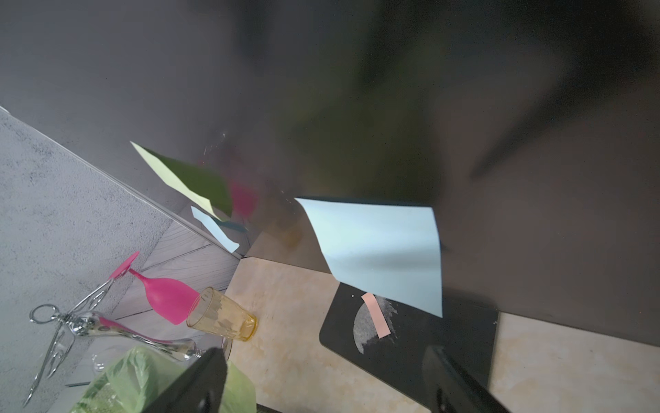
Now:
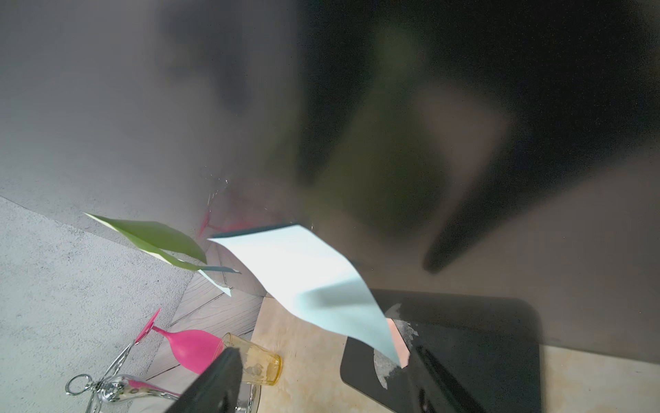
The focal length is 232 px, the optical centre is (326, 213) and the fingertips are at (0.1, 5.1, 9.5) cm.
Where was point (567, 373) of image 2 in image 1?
[510, 353]
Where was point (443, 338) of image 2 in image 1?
[420, 317]
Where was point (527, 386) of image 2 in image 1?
[480, 358]
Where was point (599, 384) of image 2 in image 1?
[532, 363]
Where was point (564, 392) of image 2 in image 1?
[506, 367]
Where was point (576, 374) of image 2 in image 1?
[517, 355]
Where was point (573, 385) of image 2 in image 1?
[513, 363]
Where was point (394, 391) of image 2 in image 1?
[370, 356]
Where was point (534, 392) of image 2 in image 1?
[485, 364]
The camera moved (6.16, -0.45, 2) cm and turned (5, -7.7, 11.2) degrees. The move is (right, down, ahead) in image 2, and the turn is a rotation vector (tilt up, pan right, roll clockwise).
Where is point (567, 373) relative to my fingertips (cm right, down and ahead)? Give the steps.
Same point in image 1: (510, 353)
Lens distortion: small
With the camera's turn undone = (510, 353) rotated by (-5, 7.7, -11.2) degrees = (613, 354)
Shift in x = 613 − 567 = 46 px
Pixels from centre = 613 − 326 = 287 px
Depth = (focal length × move right − pixels from centre × move ahead) / shift = (232 × 6.16 − 287 × 2) / 46 = (1429.12 − 574) / 46 = 855.12 / 46 = 18.6 cm
Right of the camera ≈ 19.4 cm
Down from the camera ≈ 12.0 cm
From the fingertips = (right, down, depth) − fingertips = (19.4, 12.0, 18.6) − (0.1, 5.1, 9.5) = (19.3, 6.9, 9.1) cm
Between the fingers? no
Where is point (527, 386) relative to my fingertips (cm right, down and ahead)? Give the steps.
Same point in image 1: (480, 358)
Lens distortion: small
With the camera's turn undone = (480, 358) rotated by (-5, 7.7, -11.2) degrees = (575, 365)
Shift in x = 575 − 527 = 48 px
Pixels from centre = 575 − 326 = 249 px
Depth = (focal length × move right − pixels from centre × move ahead) / shift = (232 × 6.16 − 249 × 2) / 48 = (1429.12 − 498) / 48 = 931.12 / 48 = 19.4 cm
Right of the camera ≈ 16.9 cm
Down from the camera ≈ 13.5 cm
From the fingertips = (right, down, depth) − fingertips = (16.9, 13.5, 19.4) − (0.1, 5.1, 9.5) = (16.8, 8.4, 9.9) cm
Between the fingers? no
